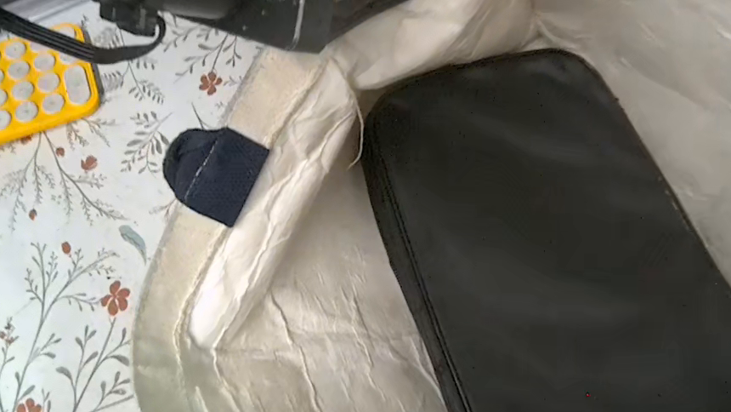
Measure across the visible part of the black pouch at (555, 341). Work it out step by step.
Physical size ≈ 17.8 cm
Edges: (447, 406), (707, 251)
Apparent size = sqrt((707 - 447)^2 + (406 - 251)^2) = 303 px
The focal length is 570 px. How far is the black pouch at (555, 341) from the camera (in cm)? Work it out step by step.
Depth = focal length * physical size / apparent size = 570 * 17.8 / 303 = 33.5 cm
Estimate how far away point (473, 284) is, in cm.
33.6
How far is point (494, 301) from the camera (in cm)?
33.0
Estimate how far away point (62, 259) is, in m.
0.379
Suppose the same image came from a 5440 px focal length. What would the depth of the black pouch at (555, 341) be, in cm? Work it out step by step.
Depth = focal length * physical size / apparent size = 5440 * 17.8 / 303 = 319.6 cm
